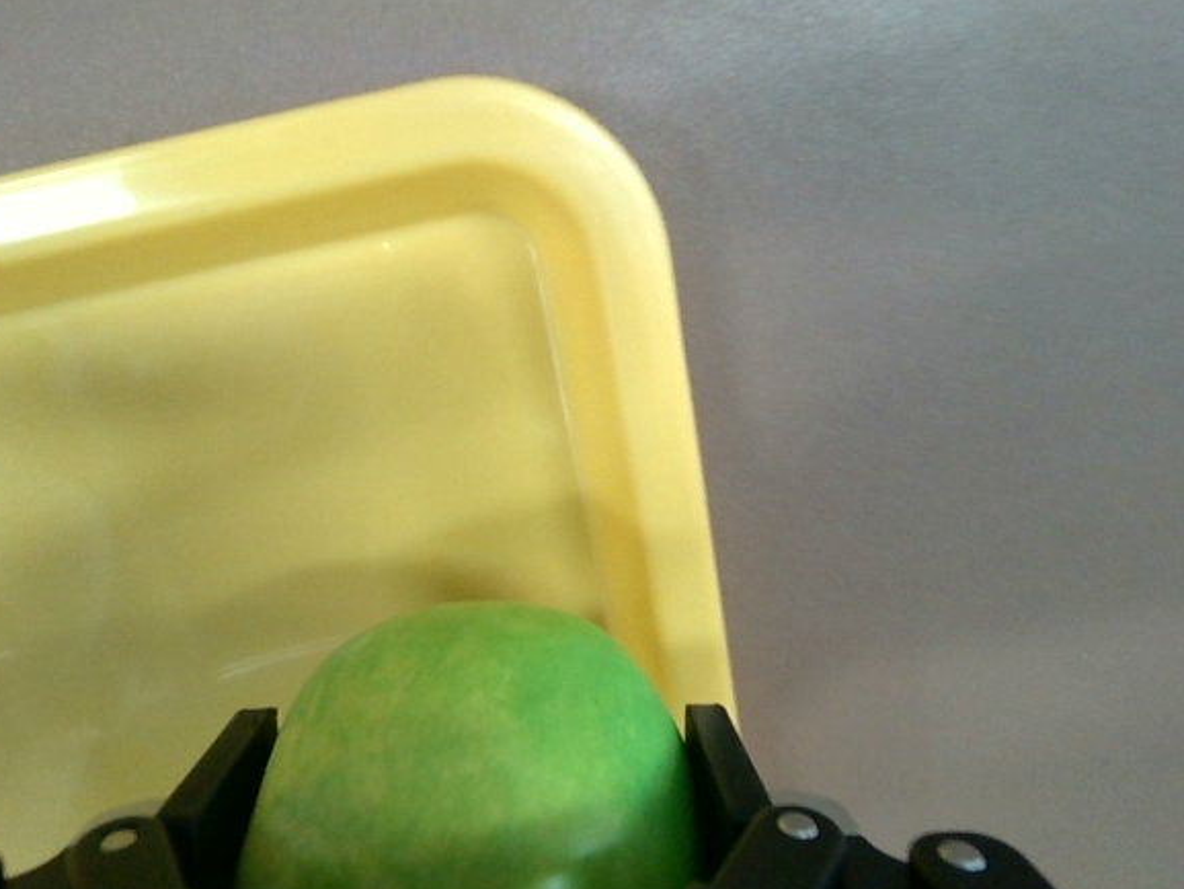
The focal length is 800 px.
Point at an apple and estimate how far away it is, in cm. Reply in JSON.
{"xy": [477, 766], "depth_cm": 11.6}
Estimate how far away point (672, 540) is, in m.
0.165
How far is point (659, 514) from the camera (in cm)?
16.3
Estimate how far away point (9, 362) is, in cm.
17.5
